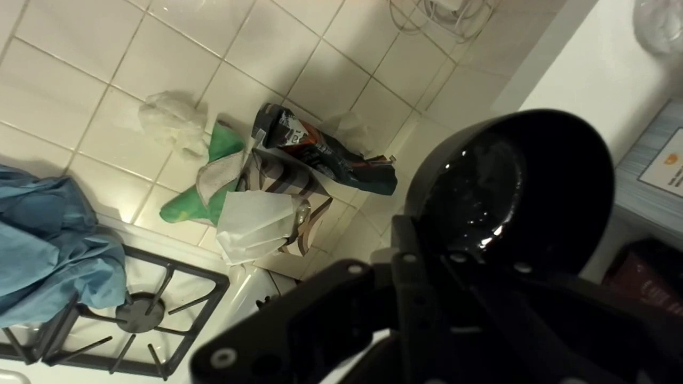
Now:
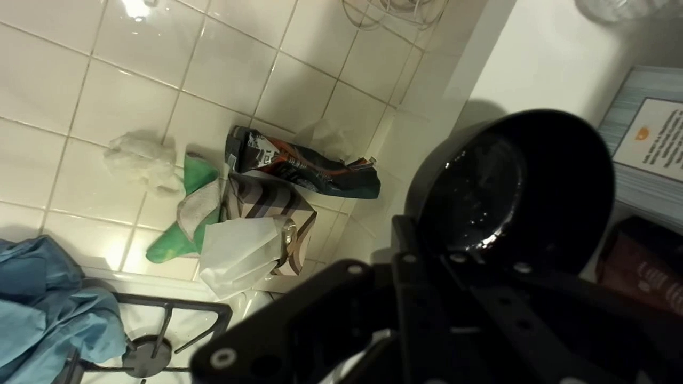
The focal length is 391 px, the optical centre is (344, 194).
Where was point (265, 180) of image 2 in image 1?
[286, 160]
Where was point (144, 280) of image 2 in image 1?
[153, 237]
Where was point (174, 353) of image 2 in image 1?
[167, 314]
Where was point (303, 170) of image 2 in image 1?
[327, 156]
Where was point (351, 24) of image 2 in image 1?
[394, 26]
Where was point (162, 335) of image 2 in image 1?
[159, 294]
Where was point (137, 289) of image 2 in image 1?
[144, 245]
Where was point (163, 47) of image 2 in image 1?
[214, 15]
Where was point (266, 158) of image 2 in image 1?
[295, 138]
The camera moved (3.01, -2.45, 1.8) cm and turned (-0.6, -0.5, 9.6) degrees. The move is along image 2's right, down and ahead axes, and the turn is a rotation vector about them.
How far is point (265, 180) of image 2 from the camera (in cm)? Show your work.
Same point in image 1: (286, 160)
Lens distortion: small
Corrected for the turn = (286, 160) rotated by (0.6, 0.5, -9.6) degrees = (284, 166)
Disparity in x = 284 - 265 = 19 px
Pixels from centre = 284 - 344 = -60 px
Depth = (focal length · move right - pixels from centre · move ahead) / disparity = (391 · 3.01 - (-60) · 1.8) / 19 = (1176.91 - (-108)) / 19 = 1284.91 / 19 = 67.6 cm
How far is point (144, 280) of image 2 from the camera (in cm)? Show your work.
Same point in image 1: (153, 237)
Lens distortion: small
Corrected for the turn = (153, 237) rotated by (0.6, 0.5, -9.6) degrees = (167, 263)
Disparity in x = 167 - 144 = 23 px
Pixels from centre = 167 - 344 = -177 px
Depth = (focal length · move right - pixels from centre · move ahead) / disparity = (391 · 3.01 - (-177) · 1.8) / 23 = (1176.91 - (-318.6)) / 23 = 1495.51 / 23 = 65.0 cm
